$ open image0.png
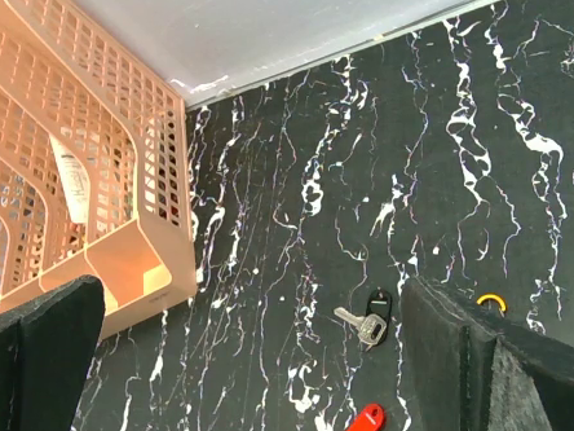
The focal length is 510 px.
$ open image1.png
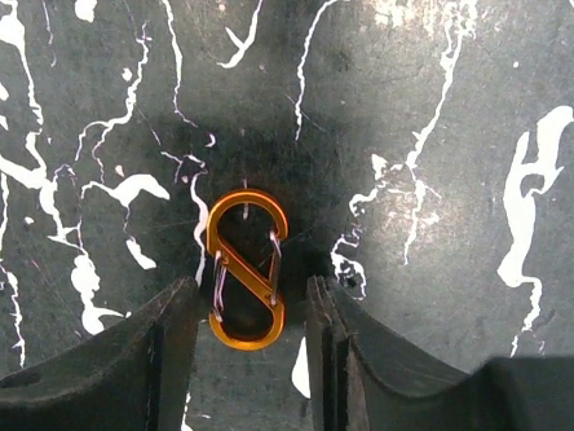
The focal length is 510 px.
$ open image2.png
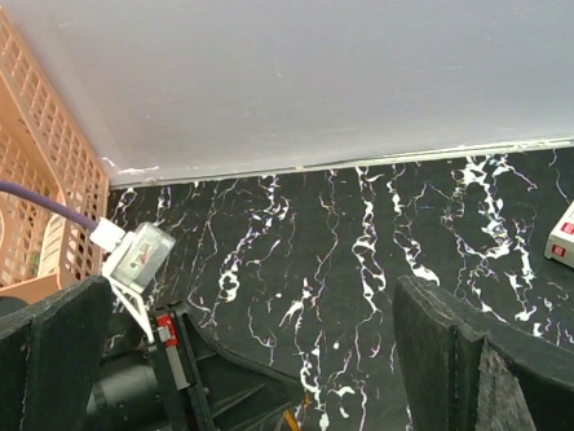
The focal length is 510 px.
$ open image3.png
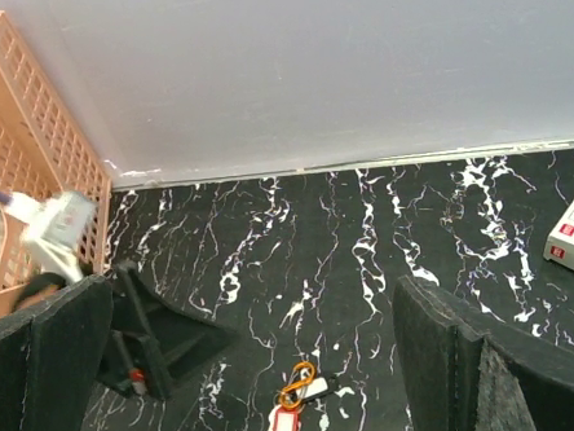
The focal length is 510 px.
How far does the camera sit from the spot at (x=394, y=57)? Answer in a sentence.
The distance between the camera and the spot at (x=394, y=57) comes out to 594 millimetres.
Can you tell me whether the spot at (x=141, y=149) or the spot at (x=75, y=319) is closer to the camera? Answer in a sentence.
Between the spot at (x=141, y=149) and the spot at (x=75, y=319), the one that comes first in depth is the spot at (x=75, y=319).
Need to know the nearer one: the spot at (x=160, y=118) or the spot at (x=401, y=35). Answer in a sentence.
From the camera's viewpoint, the closer of the spot at (x=160, y=118) and the spot at (x=401, y=35) is the spot at (x=401, y=35).
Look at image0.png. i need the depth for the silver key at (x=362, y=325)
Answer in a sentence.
The distance from the camera to the silver key at (x=362, y=325) is 435 millimetres.
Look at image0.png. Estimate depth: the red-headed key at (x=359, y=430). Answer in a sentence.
The range from the camera to the red-headed key at (x=359, y=430) is 396 millimetres.
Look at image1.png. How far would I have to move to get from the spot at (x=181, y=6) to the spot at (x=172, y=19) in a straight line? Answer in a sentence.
From the spot at (x=181, y=6) to the spot at (x=172, y=19) it is 4 millimetres.
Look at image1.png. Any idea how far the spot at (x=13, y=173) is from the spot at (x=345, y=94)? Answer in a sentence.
The actual distance between the spot at (x=13, y=173) and the spot at (x=345, y=94) is close to 94 millimetres.
